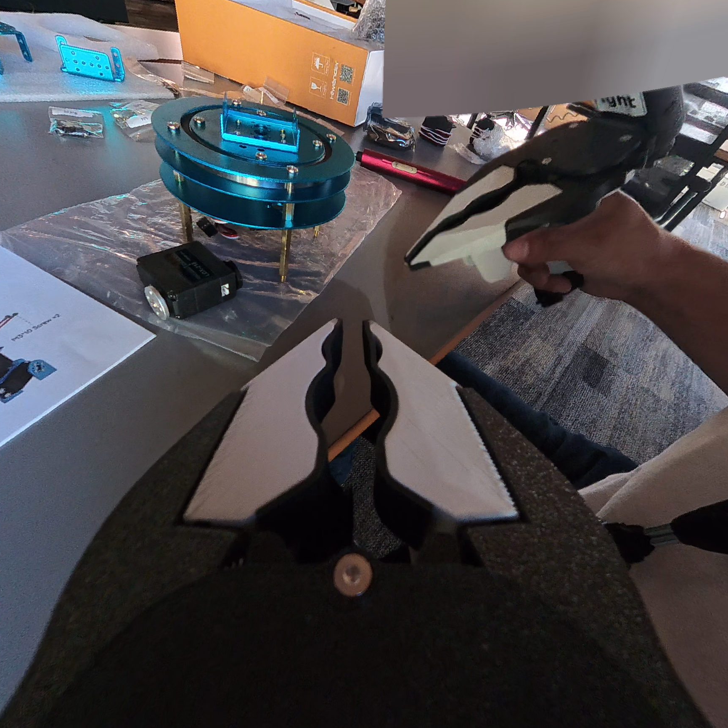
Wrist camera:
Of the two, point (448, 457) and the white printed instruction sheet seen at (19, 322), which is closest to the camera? point (448, 457)
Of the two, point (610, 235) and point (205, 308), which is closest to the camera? point (205, 308)
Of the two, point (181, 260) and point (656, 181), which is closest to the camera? point (181, 260)
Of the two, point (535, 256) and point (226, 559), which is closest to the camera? point (226, 559)
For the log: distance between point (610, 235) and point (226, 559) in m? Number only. 0.288
